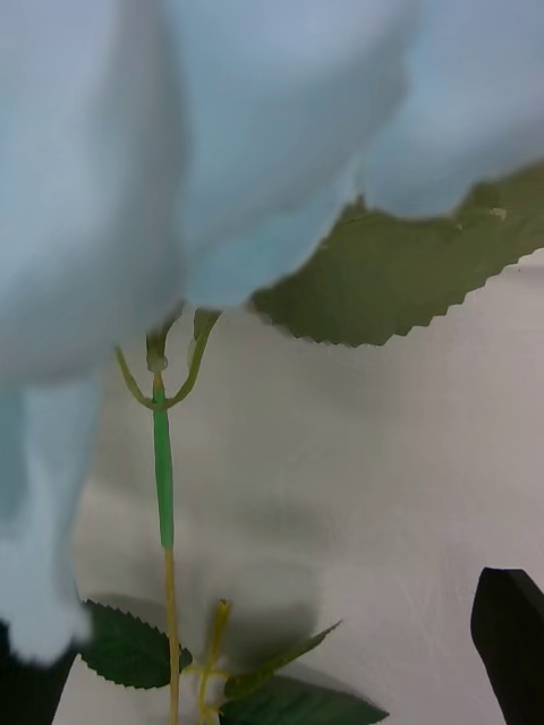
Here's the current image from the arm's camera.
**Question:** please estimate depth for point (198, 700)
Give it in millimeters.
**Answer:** It's roughly 162mm from the lens.

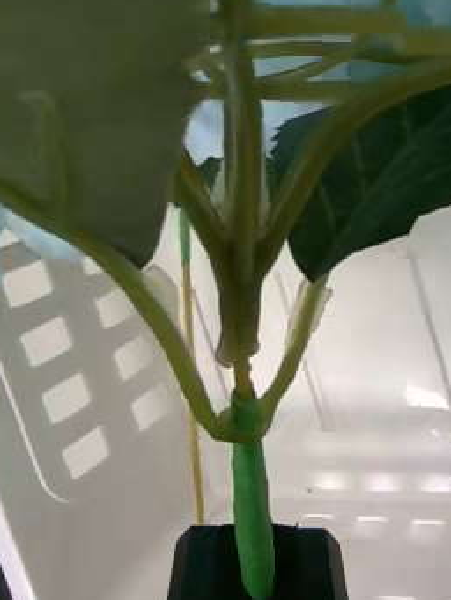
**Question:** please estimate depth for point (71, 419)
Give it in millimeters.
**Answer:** It's roughly 297mm from the lens.

